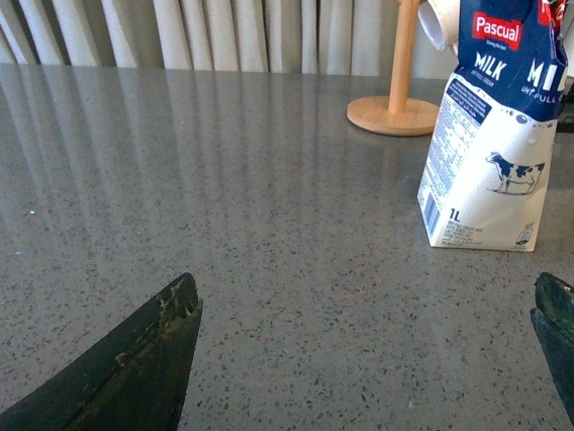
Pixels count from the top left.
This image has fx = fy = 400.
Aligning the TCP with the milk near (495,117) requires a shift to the right.
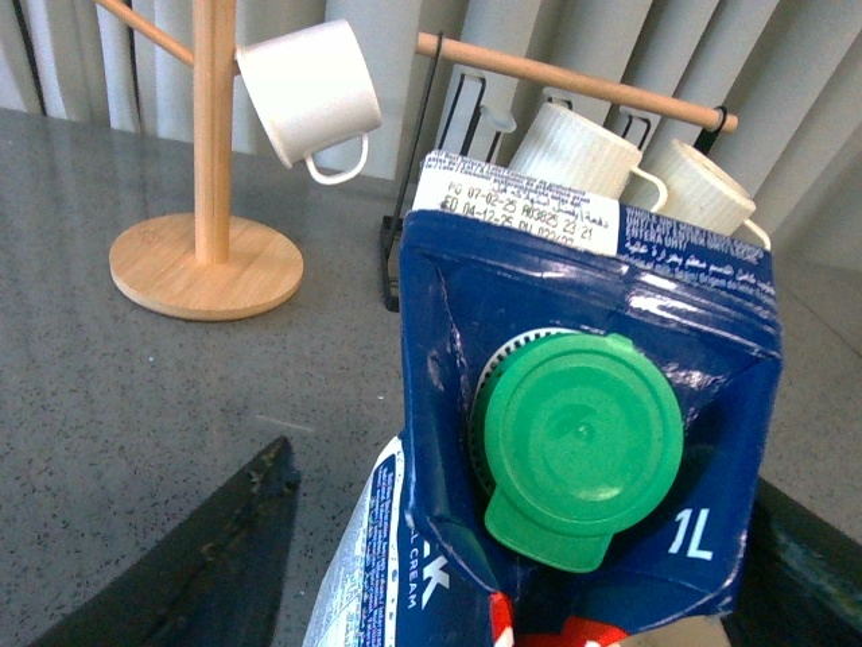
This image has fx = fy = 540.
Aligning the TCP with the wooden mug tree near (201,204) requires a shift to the left.
